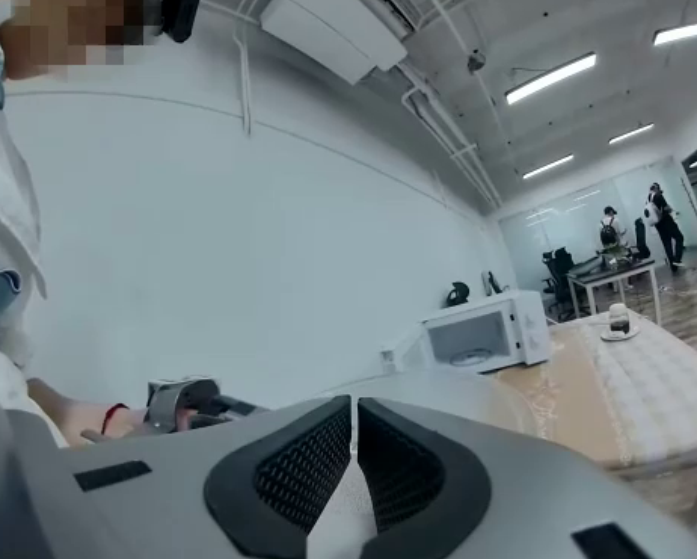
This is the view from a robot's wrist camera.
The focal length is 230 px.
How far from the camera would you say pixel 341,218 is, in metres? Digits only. 1.3
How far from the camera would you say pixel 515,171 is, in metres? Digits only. 4.0
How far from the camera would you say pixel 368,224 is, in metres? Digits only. 1.4
